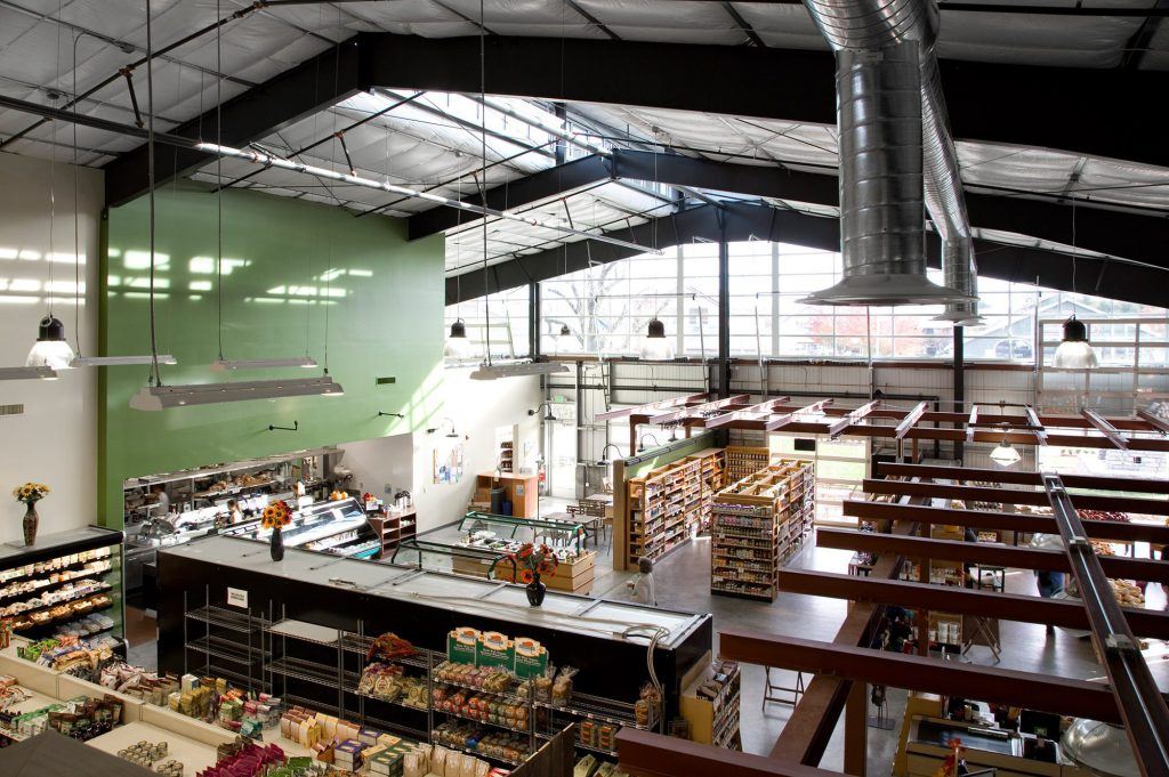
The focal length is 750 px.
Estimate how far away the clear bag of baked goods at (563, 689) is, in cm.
582.4
